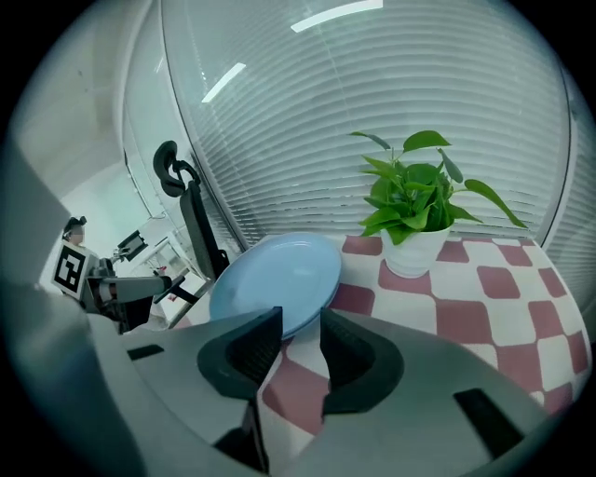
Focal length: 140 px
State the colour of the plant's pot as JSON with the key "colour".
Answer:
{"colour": "white"}
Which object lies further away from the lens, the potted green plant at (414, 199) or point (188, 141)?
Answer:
Point (188, 141).
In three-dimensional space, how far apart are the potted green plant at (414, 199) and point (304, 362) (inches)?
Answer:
About 9.4 inches.
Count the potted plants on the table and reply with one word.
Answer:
One
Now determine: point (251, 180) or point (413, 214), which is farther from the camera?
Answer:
Point (251, 180).
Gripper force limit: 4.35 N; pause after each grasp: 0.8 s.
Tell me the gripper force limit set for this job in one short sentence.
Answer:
The gripper force limit is 4.35 N.
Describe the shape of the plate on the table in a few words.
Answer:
Round and shallow
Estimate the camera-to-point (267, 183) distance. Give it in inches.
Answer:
About 15.9 inches.
